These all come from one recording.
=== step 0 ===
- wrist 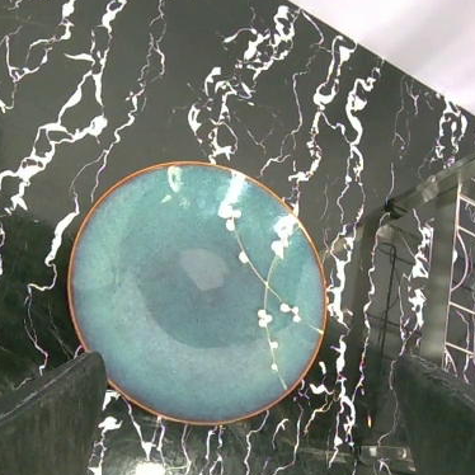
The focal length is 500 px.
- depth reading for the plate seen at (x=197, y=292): 413 millimetres
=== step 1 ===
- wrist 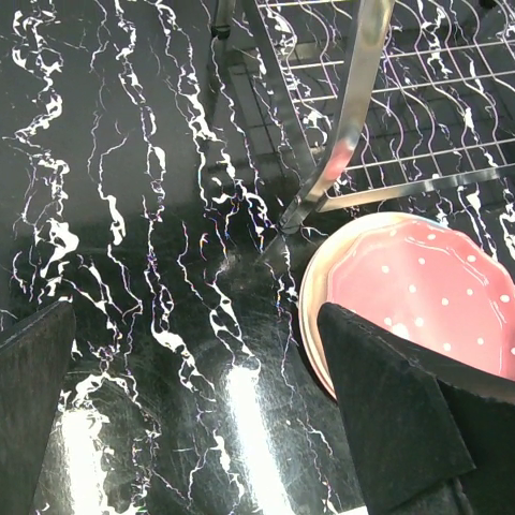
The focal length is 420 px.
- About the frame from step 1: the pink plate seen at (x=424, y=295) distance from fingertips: 317 millimetres
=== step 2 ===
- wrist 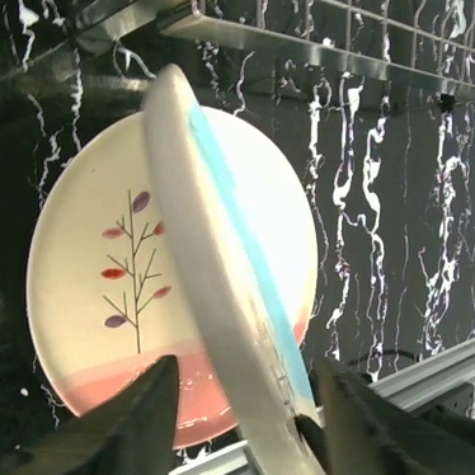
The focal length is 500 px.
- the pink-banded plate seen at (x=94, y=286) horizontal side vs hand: Left
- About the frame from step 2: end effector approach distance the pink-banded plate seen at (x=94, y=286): 96 millimetres
